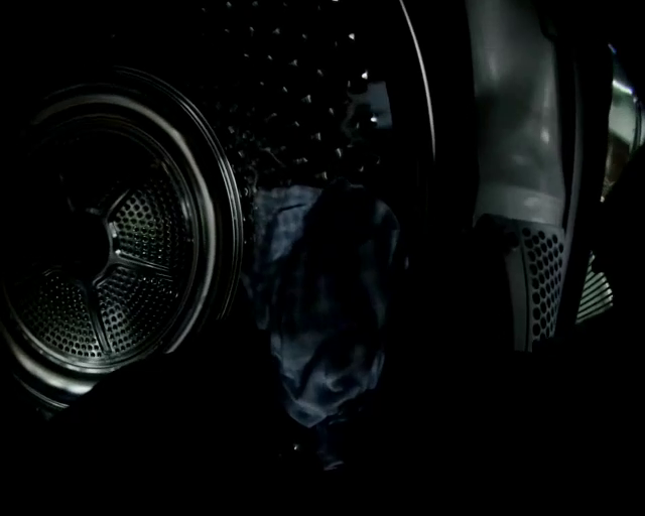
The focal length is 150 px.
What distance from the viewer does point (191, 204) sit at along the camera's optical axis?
8.69 inches

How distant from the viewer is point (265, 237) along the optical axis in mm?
190

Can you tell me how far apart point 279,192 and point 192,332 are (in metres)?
0.307

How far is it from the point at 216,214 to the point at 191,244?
0.260 feet

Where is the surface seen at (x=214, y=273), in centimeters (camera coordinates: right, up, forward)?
(-22.0, -3.2, 26.2)

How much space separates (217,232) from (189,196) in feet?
0.285

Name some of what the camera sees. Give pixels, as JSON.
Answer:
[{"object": "bluish garment", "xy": [323, 303]}, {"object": "machine drum", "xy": [112, 253]}]

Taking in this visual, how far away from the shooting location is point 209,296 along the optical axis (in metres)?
0.258

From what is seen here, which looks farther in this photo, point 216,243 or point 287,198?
point 216,243

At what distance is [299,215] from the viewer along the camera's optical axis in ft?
0.590

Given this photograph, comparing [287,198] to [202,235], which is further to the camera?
[202,235]

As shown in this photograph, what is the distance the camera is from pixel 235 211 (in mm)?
274

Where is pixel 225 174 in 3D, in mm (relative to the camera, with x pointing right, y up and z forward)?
(-194, 160, 242)

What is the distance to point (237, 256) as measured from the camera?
0.947ft

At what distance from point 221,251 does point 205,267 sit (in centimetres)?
4.8

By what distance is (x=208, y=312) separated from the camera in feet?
0.826

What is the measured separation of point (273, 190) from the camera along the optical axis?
0.665 feet
